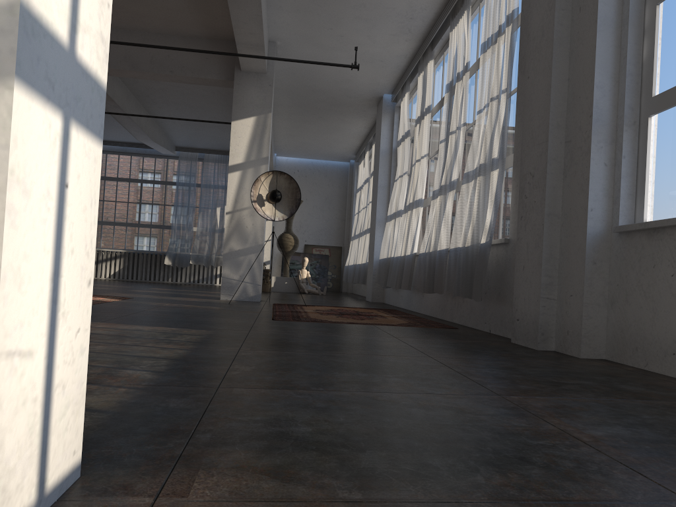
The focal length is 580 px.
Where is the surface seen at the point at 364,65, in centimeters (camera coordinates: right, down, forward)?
(3, -333, 970)

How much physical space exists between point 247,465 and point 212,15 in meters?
8.07

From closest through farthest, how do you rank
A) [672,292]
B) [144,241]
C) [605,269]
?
[672,292], [605,269], [144,241]

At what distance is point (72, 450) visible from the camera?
1136 mm

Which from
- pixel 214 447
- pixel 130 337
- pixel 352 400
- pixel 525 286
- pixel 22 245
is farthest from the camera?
pixel 525 286

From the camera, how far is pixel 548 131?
4.20 m

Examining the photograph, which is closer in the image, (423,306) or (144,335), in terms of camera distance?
(144,335)

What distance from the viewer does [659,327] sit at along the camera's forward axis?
331cm

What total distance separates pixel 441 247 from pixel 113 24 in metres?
6.00

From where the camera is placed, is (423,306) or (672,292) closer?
(672,292)

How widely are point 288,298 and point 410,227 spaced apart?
3295 mm

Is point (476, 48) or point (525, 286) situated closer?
point (525, 286)

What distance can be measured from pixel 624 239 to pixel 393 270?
5.55 m

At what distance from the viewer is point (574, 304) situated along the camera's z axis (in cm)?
393

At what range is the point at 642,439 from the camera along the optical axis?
5.79ft

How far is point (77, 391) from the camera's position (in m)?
1.15

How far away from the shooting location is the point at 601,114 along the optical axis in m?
3.85

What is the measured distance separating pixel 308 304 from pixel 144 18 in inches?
187

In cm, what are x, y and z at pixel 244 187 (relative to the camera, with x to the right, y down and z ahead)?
(-179, -119, 883)

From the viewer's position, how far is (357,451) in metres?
1.47

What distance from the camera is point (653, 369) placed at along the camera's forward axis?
10.9 ft

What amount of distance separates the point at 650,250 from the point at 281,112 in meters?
10.5

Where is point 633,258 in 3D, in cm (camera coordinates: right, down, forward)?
(166, -5, 359)
